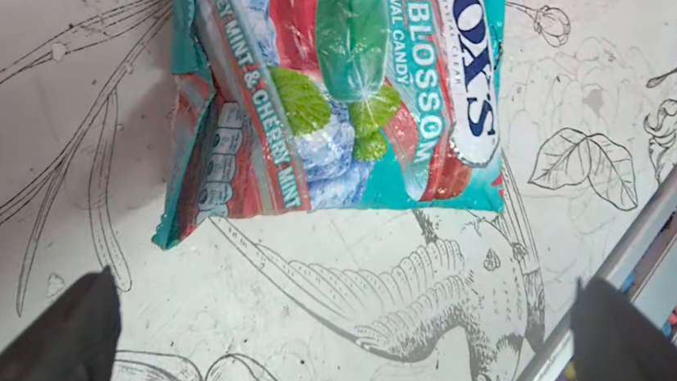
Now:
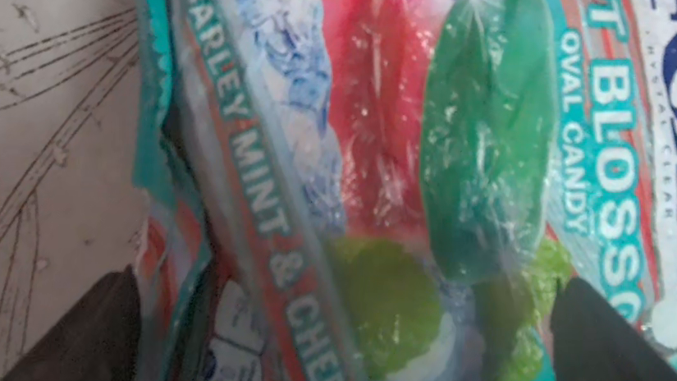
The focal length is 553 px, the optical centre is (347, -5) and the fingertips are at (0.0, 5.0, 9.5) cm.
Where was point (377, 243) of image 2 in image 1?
[295, 72]
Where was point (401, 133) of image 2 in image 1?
[305, 23]
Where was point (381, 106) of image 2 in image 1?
[294, 11]
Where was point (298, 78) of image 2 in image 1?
out of view
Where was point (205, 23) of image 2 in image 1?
out of view
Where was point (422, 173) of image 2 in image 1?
[316, 44]
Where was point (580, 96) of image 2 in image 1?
[401, 17]
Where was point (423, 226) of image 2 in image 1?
[319, 69]
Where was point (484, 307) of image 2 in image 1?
[353, 114]
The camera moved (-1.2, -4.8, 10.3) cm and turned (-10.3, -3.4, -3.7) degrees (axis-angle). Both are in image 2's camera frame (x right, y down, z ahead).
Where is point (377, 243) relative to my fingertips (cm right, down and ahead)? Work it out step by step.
Same point in image 1: (295, 72)
Lens distortion: small
Corrected for the turn = (295, 72) rotated by (10.3, 3.4, 3.7) degrees = (327, -30)
Shift in y = -30 − 243 = -273 px
Pixels from centre = -30 − (-5) = -25 px
Depth = (focal length × move down − pixels from centre × move ahead) ÷ shift = (553 × (-4.8) − (-25) × 10.3) ÷ (-273) = (-2654.4 − (-257.5)) ÷ (-273) = -2396.9 ÷ (-273) = 8.8 cm
Right of the camera ≈ 0.5 cm
Down from the camera ≈ 3.7 cm
From the fingertips = (right, down, depth) − fingertips = (0.5, 3.7, 8.8) − (0.0, 5.0, 9.5) = (0.5, -1.3, -0.7) cm
Would the fingertips close on that exact spot? maybe
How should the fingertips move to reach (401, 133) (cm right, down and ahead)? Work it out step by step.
Same point in image 1: (305, 23)
Lens distortion: small
Corrected for the turn = (305, 23) rotated by (10.3, 3.4, 3.7) degrees = (339, -78)
Shift in y = -78 − 133 = -211 px
Pixels from centre = -78 − (-5) = -73 px
Depth = (focal length × move down − pixels from centre × move ahead) ÷ shift = (553 × (-4.8) − (-73) × 10.3) ÷ (-211) = (-2654.4 − (-751.9)) ÷ (-211) = -1902.5 ÷ (-211) = 9.0 cm
Right of the camera = (x − centre x) × depth ÷ focal length = (401 − 347) × 9.0 ÷ 553 = 0.9 cm
Down from the camera = (y − centre y) × depth ÷ focal length = (133 − (-5)) × 9.0 ÷ 553 = 2.2 cm
From the fingertips = (right, down, depth) − fingertips = (0.9, 2.2, 9.0) − (0.0, 5.0, 9.5) = (0.9, -2.8, -0.5) cm
Would the fingertips close on that exact spot? no
